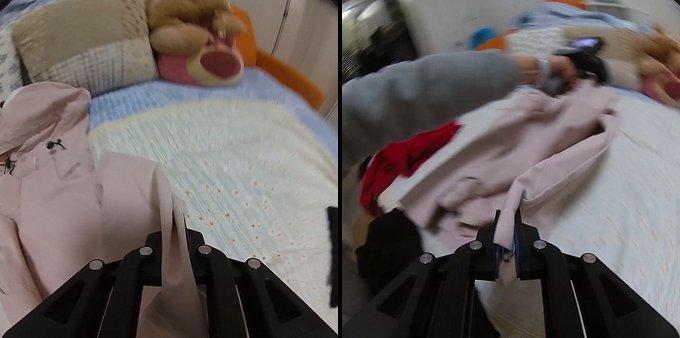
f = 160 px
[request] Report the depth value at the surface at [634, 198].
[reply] ~21.4cm.
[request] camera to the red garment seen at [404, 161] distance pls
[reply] ~47.0cm.
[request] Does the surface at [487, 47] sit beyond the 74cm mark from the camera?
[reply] Yep.
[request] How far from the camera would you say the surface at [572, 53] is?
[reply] ~23.0cm.
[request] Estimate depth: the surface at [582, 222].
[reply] ~21.3cm.
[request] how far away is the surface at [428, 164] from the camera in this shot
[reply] ~50.2cm.
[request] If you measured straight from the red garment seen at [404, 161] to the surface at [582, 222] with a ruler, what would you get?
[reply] ~55.8cm.
